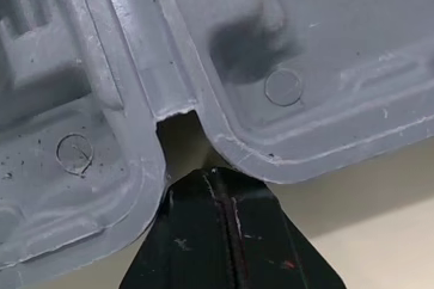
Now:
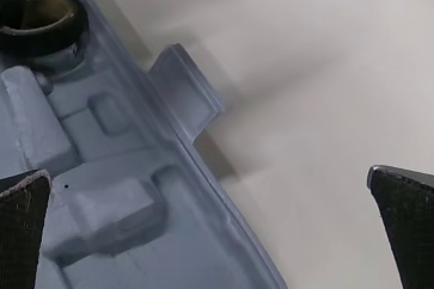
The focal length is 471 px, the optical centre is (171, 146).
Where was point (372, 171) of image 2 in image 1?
on the gripper
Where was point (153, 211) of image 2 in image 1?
out of view
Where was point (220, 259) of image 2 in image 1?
out of view
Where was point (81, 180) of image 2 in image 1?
out of view
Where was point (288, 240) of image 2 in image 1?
out of view
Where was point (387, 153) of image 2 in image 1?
out of view
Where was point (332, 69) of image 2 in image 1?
out of view
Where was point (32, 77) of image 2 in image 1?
out of view
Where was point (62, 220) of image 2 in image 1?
out of view
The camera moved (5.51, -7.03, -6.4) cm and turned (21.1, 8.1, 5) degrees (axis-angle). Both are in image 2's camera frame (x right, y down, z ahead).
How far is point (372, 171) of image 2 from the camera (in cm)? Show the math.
In image 1: it moves with the camera, so can't triangulate
Depth by eye ~ 10.3 cm
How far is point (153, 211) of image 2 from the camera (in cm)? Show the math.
In image 1: out of view, so can't triangulate
Depth by eye ~ 18.7 cm
